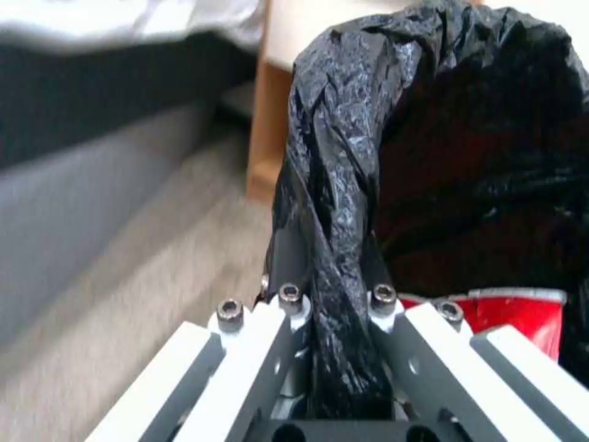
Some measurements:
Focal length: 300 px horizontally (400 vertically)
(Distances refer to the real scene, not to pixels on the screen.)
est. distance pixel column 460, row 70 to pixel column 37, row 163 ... 459 mm
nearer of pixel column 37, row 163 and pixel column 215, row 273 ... Pixel column 37, row 163
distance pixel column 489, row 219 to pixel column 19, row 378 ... 535 mm
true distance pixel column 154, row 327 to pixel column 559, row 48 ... 515 mm
